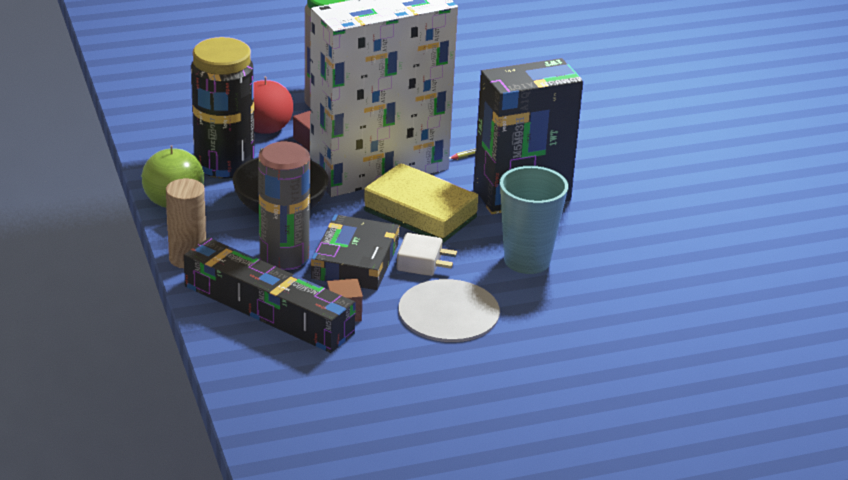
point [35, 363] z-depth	2.91 m.
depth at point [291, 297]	1.80 m.
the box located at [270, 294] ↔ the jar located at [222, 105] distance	0.29 m.
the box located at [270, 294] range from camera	1.81 m.
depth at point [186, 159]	1.98 m.
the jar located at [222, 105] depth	2.00 m.
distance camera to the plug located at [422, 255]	1.91 m.
